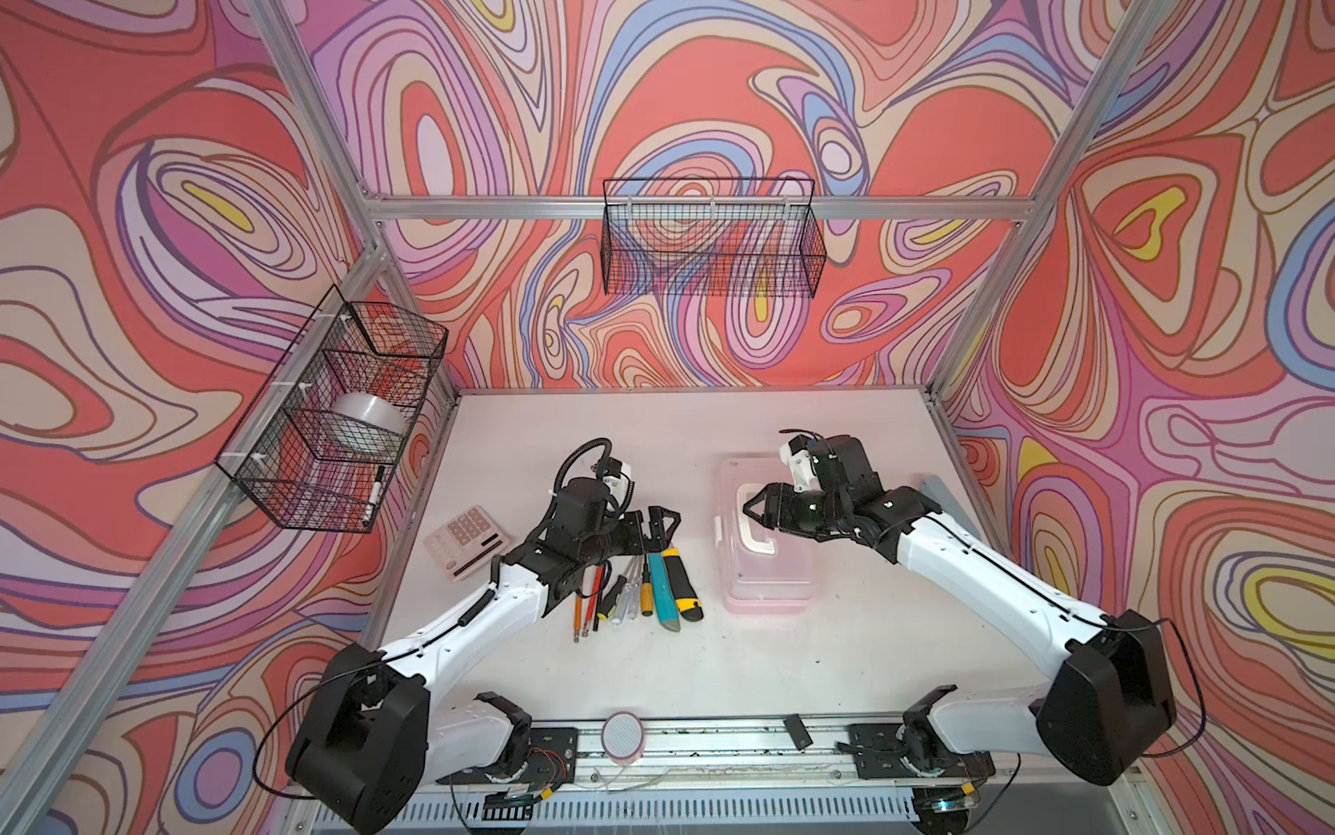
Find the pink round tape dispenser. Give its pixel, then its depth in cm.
(624, 738), 71.5 cm
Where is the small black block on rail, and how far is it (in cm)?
(801, 738), 76.1 cm
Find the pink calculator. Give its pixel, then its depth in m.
(467, 541), 0.952 m
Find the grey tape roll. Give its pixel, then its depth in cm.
(364, 408), 75.5 cm
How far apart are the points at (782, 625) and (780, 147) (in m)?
0.82
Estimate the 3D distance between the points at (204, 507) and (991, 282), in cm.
133.9
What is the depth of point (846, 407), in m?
1.27
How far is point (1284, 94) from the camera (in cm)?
56.1
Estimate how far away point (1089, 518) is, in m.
0.81
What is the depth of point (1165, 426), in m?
0.69
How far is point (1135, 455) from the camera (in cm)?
72.6
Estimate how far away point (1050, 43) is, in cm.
76.3
